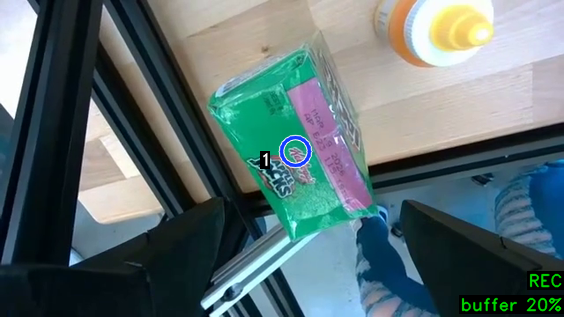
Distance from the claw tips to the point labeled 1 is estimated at 2.5 cm.
